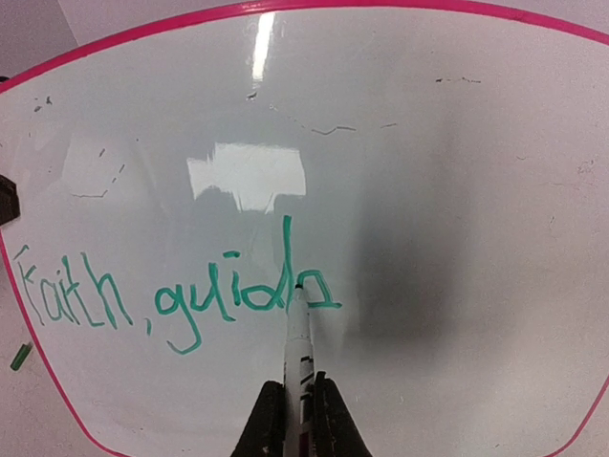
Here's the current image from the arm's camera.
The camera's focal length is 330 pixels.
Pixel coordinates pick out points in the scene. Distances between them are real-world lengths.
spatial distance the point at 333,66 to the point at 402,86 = 27 millimeters
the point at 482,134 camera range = 115 millimeters
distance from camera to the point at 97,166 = 132 millimeters
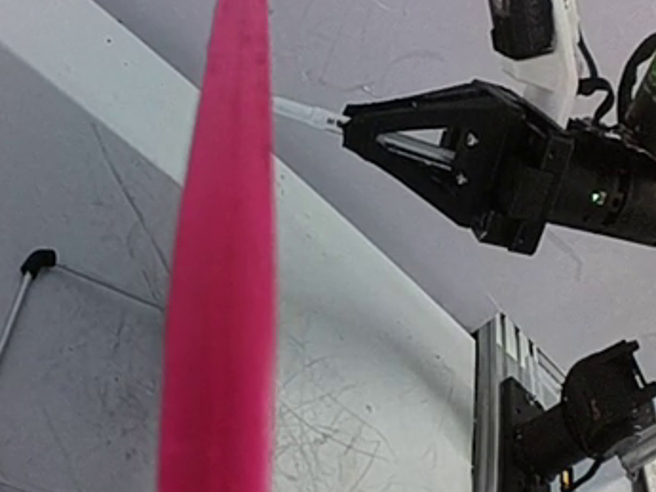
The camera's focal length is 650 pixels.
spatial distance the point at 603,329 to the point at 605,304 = 35 millimeters
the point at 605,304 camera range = 727 millimeters
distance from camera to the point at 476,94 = 332 millimeters
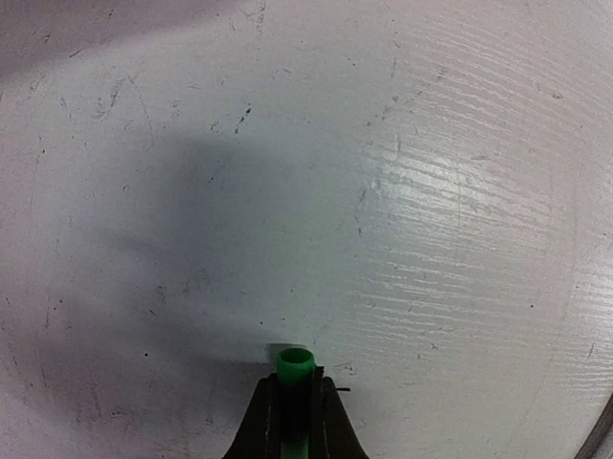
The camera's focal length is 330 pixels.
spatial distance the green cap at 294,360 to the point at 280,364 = 4 millimeters
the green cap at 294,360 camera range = 85 millimeters
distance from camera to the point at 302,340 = 96 millimeters
